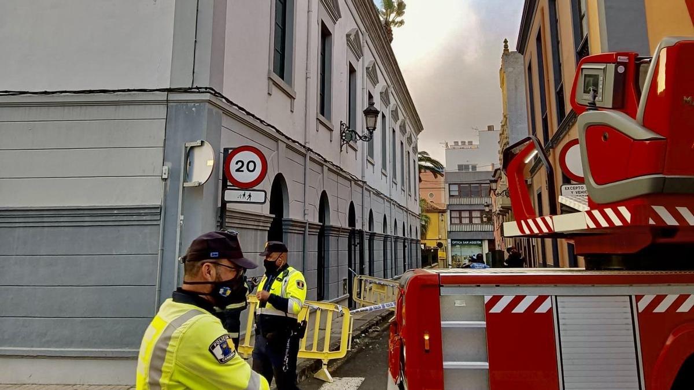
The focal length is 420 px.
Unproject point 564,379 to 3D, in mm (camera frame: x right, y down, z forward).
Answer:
(1390, 1185, 2715)

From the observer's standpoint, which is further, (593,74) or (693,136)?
(593,74)

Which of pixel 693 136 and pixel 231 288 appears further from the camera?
pixel 693 136

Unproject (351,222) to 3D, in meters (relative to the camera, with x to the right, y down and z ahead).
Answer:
(0.15, 0.94, 14.30)

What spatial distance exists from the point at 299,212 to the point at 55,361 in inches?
197

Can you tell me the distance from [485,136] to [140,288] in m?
59.3

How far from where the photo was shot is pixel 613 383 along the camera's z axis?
8.74ft

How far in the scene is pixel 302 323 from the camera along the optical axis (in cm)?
506

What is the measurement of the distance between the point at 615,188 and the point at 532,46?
1315 cm

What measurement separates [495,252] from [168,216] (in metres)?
9.89

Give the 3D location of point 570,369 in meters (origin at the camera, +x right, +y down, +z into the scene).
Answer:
(1.43, 1.12, 2.72)

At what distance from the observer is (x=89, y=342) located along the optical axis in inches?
230

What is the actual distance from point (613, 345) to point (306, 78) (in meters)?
8.78

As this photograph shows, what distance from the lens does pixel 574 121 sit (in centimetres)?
884

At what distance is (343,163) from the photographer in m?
13.0

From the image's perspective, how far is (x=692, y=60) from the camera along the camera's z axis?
2.69 metres

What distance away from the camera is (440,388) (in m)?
2.86

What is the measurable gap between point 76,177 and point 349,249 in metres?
8.82

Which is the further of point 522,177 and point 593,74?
point 522,177

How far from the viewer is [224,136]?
6.59m

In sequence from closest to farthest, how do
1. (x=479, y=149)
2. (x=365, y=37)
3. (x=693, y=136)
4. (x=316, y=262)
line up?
(x=693, y=136) < (x=316, y=262) < (x=365, y=37) < (x=479, y=149)

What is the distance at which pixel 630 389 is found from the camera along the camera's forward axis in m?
2.65

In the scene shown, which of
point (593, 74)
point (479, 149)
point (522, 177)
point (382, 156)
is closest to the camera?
point (593, 74)
